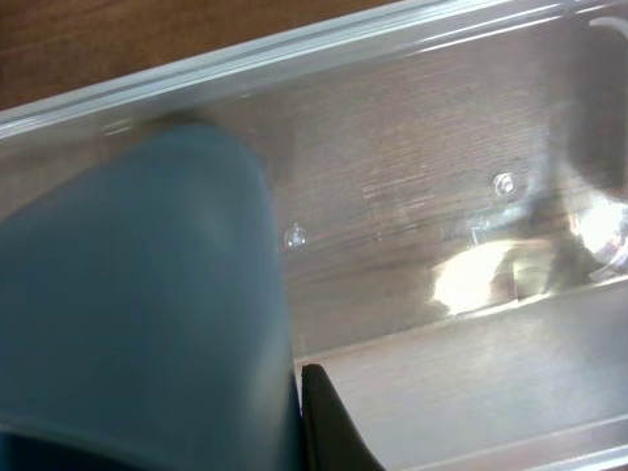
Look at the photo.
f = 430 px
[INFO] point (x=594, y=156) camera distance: 23.9 centimetres
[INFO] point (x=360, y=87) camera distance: 21.5 centimetres
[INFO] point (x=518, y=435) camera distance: 18.9 centimetres
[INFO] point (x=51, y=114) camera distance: 11.5 centimetres
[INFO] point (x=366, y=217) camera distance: 23.8 centimetres
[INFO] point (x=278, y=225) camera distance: 23.4 centimetres
